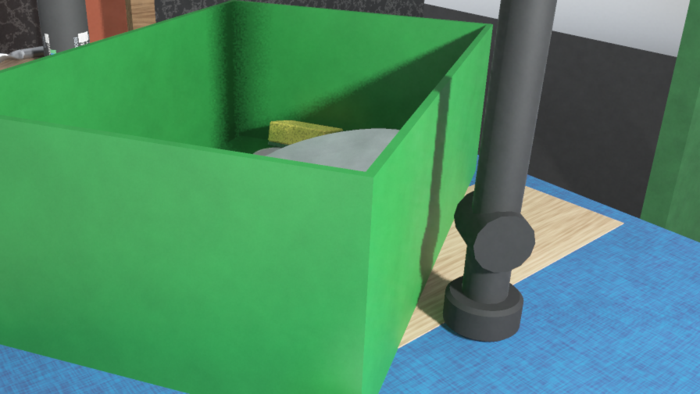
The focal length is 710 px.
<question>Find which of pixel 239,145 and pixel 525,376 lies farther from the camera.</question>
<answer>Pixel 239,145 lies farther out.</answer>
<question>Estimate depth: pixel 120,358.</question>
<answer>Maybe 60.1 cm.</answer>
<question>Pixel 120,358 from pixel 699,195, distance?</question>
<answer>Estimated: 195.1 cm.</answer>
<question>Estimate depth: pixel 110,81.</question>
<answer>It's roughly 82.0 cm from the lens.</answer>
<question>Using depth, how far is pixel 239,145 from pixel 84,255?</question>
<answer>Straight line: 57.5 cm.</answer>
